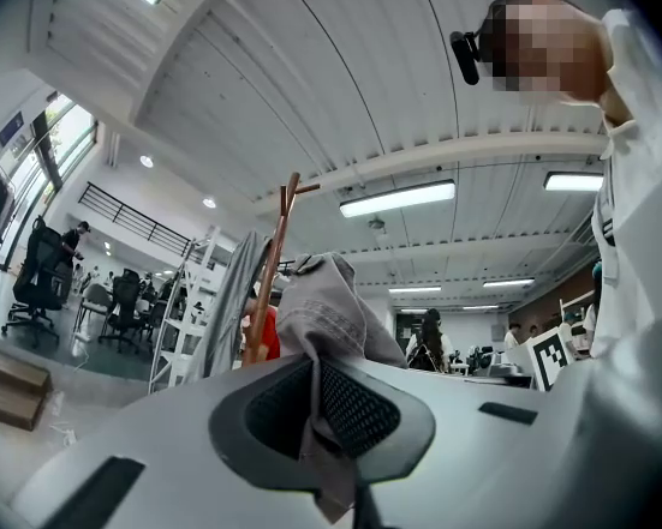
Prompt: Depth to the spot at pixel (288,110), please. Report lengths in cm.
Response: 127.6 centimetres.

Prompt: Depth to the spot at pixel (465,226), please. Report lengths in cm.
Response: 240.4 centimetres.

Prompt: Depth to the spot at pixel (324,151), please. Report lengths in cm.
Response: 167.4 centimetres.

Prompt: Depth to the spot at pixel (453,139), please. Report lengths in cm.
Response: 133.9 centimetres.

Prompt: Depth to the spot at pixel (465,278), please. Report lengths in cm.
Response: 403.7 centimetres.

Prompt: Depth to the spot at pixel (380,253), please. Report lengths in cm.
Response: 341.1 centimetres.

